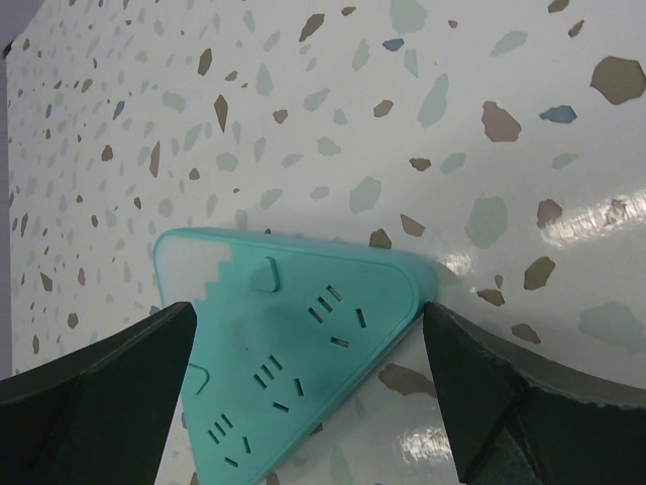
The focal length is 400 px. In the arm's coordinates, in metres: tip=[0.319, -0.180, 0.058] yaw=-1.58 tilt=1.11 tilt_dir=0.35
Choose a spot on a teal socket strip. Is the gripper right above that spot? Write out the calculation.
Teal socket strip: pixel (303, 333)
Spot straight below the gripper: (315, 310)
Error right in the picture: about -0.007 m
Error up in the picture: about -0.009 m
Picture right, in the arm's axes = (cos(yaw), sin(yaw)) = (cos(-1.58), sin(-1.58)) = (-0.009, -1.000)
Picture up, in the arm's axes = (-sin(yaw), cos(yaw)) = (1.000, -0.009)
Move = error right * picture right + error up * picture up = -0.007 * (-0.009, -1.000) + (-0.009) * (1.000, -0.009) = (-0.009, 0.007) m
New position = tip + move = (0.319, -0.180) + (-0.009, 0.007) = (0.310, -0.173) m
Length of the move = sqrt((-0.009)^2 + 0.007^2) = 0.011 m
Lined up (within 0.02 m)? 0.011 < 0.02, so yes
